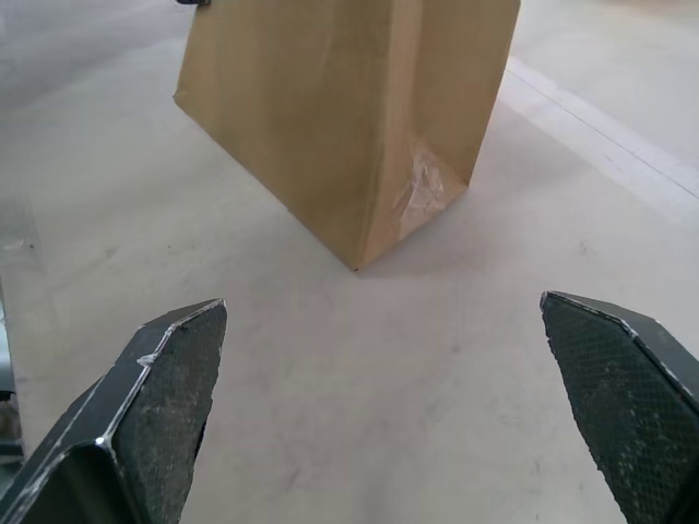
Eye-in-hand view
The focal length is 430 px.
The surface at (x=316, y=273) lies at roughly 0.23 m from the camera.
In camera coordinates, the surface at (x=584, y=121) has a depth of 0.32 m.
The surface at (x=615, y=320) lies at roughly 0.08 m from the camera.
The surface at (x=75, y=408) has a depth from the camera of 0.06 m.
As the crow flies, the surface at (x=404, y=417) to the surface at (x=584, y=121) is 0.26 m.
The scene depth at the surface at (x=327, y=392) is 0.19 m.
In this image, the depth of the surface at (x=404, y=417) is roughly 0.18 m.
